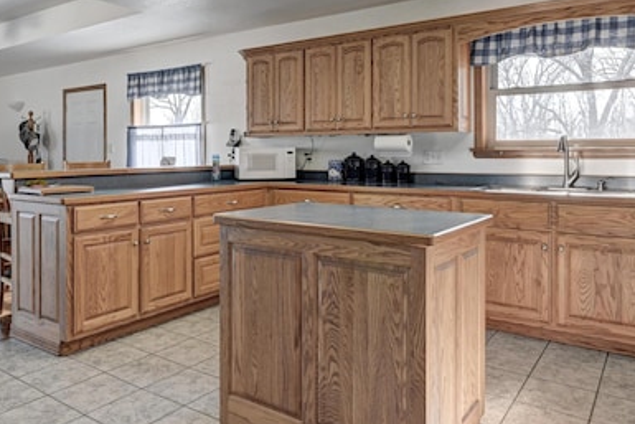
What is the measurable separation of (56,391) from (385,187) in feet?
7.97

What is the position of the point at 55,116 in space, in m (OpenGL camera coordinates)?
(-3.64, 1.33, -7.08)

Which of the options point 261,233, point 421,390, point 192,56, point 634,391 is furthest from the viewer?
point 192,56

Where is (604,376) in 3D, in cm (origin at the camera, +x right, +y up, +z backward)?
(147, -84, -280)

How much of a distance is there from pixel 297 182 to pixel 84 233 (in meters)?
2.17

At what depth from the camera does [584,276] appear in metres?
3.13

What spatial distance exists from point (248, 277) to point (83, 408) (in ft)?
3.59

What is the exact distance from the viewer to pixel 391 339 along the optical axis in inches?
68.5

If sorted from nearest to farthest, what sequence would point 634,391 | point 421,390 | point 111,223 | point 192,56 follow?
point 421,390, point 634,391, point 111,223, point 192,56

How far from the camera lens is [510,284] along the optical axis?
337 centimetres

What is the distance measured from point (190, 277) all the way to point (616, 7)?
330cm

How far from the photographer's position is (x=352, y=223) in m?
1.87

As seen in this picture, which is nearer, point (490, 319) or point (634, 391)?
point (634, 391)

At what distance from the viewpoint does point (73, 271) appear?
9.79 feet

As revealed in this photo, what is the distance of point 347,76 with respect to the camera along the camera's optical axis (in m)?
4.20

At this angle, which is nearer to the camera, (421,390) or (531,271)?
(421,390)

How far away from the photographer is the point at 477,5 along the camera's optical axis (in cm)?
380

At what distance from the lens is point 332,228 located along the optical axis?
1.79m

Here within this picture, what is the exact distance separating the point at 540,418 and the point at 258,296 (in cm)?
137

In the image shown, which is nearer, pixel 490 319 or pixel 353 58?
pixel 490 319

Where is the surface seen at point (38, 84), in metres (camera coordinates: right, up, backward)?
(-3.99, 1.82, -7.26)

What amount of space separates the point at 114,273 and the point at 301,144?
2294mm

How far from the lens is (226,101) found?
17.6ft
